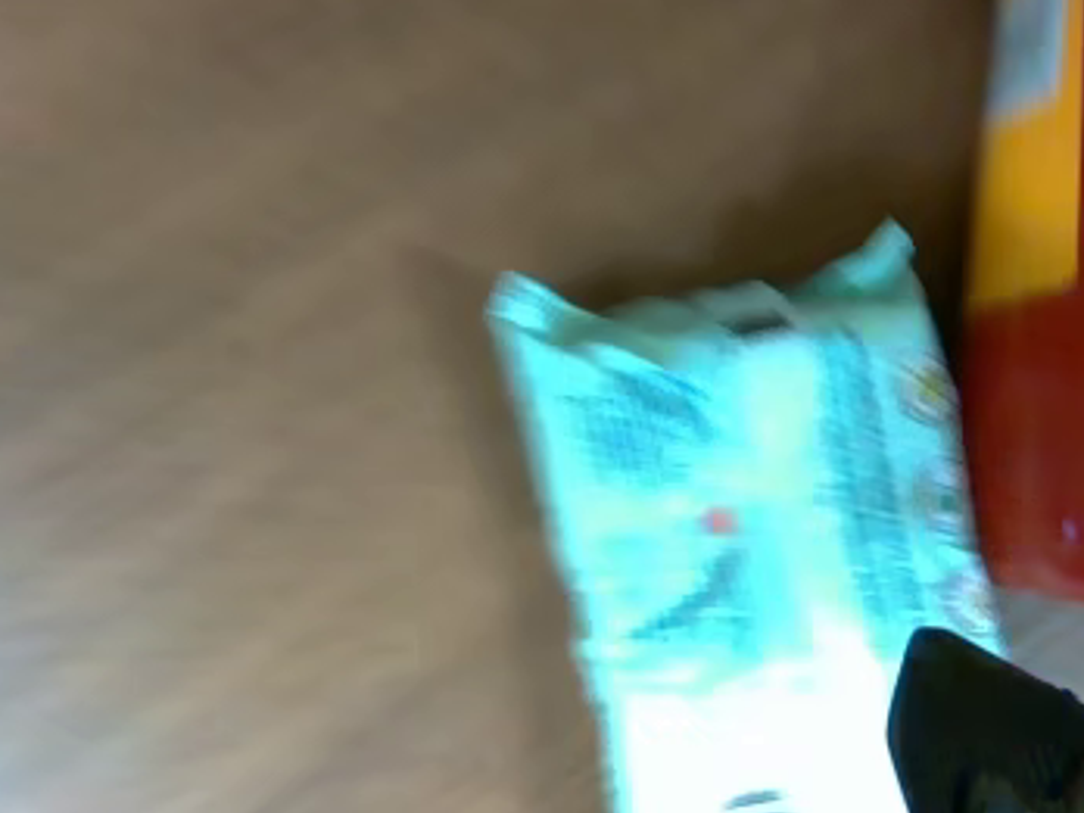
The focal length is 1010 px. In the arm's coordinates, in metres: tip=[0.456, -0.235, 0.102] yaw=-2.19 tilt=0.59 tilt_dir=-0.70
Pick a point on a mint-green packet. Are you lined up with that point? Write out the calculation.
Mint-green packet: pixel (736, 412)
Going straight down, the gripper lands at: (378, 566)
Error right in the picture ≈ 0.065 m
Error up in the picture ≈ 0.031 m
Picture right, in the arm's axes = (cos(yaw), sin(yaw)) = (cos(-2.19), sin(-2.19)) = (-0.580, -0.814)
Picture up, in the arm's axes = (-sin(yaw), cos(yaw)) = (0.814, -0.580)
Move = error right × picture right + error up × picture up = 0.065 × (-0.580, -0.814) + 0.031 × (0.814, -0.580) = (-0.012, -0.071) m
Goal = tip + move = (0.456, -0.235) + (-0.012, -0.071) = (0.444, -0.306) m
Length of the move = √((-0.012)² + (-0.071)²) = 0.072 m
Lined up (within 0.02 m)? 0.072 ≥ 0.02, so no
